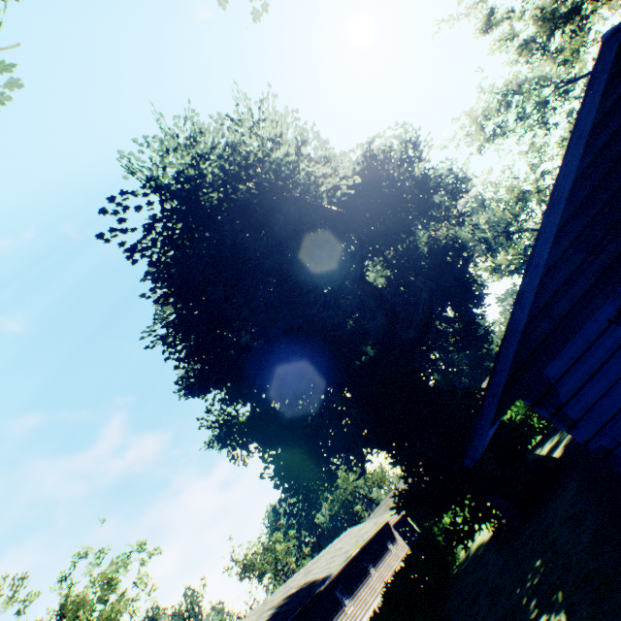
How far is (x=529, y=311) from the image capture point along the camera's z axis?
5039 millimetres

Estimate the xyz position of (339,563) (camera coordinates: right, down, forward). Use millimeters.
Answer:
(2351, 20759, 25500)

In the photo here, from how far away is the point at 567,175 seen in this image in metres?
4.65

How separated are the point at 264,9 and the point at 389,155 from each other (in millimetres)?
11311

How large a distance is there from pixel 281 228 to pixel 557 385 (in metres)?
10.2

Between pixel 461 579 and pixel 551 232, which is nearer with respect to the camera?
pixel 551 232

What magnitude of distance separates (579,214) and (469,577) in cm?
1780

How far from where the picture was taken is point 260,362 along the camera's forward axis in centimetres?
1902

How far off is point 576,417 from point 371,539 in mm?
34385

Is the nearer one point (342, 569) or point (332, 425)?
point (332, 425)

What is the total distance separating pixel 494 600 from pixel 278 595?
21.0m

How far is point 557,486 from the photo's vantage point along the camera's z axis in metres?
14.2

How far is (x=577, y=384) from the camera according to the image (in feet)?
14.9

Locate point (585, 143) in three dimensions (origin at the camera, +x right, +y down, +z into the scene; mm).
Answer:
(4457, -2712, 5031)

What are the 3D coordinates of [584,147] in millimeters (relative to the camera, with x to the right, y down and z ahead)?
(4438, -2647, 5027)

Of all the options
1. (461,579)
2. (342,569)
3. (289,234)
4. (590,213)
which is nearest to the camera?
(590,213)

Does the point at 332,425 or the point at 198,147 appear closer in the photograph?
the point at 198,147

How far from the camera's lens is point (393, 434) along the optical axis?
55.9ft

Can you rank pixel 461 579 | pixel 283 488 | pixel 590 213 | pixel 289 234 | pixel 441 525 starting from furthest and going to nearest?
pixel 283 488
pixel 441 525
pixel 461 579
pixel 289 234
pixel 590 213

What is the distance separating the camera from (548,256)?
5027mm

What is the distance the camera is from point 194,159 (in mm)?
16438

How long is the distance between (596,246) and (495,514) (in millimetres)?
14940

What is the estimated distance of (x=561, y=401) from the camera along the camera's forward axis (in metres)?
4.62
